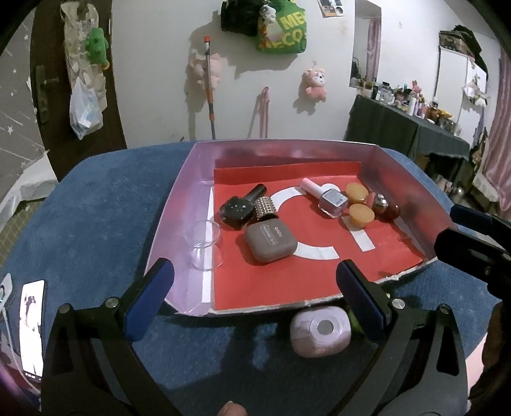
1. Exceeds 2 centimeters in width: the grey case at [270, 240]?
yes
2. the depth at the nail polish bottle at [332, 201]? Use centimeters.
~25.0 centimeters
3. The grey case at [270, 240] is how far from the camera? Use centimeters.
~20.0 centimeters
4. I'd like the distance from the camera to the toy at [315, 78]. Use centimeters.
~111.4 centimeters
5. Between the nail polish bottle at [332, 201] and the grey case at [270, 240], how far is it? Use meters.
~0.110 meters
